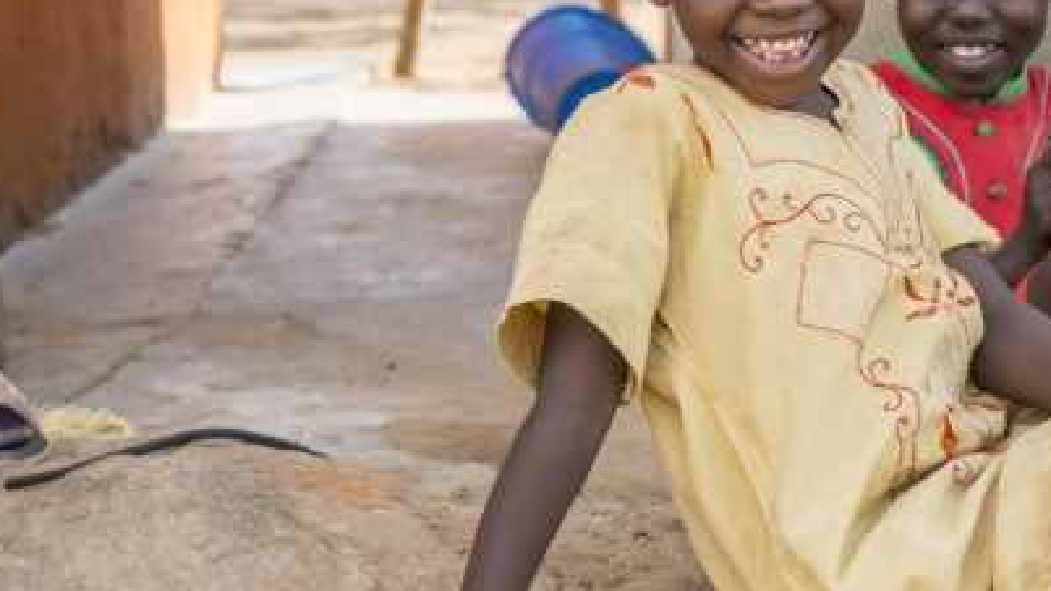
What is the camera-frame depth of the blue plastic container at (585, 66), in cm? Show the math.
Edges: (520, 109), (631, 28)
True size across the view ≈ 30.9 cm
Size in pixels = sqrt((631 - 520)^2 + (109 - 28)^2) = 137 px
Focal length ≈ 2320 px
Depth = focal length * true size / size in pixels = 2320 * 30.9 / 137 = 523.3 cm
